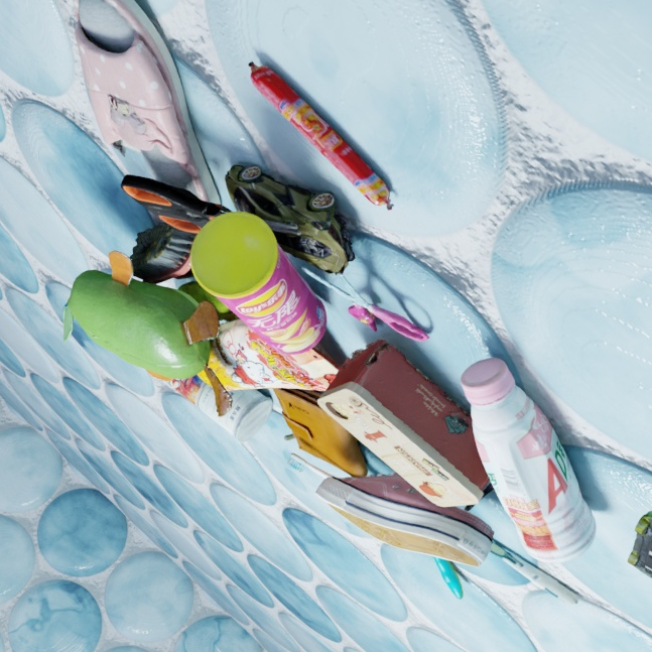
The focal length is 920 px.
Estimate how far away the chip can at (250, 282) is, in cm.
82.2
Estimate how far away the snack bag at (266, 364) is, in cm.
103.5
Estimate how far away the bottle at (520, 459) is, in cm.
79.2
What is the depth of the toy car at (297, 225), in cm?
81.5
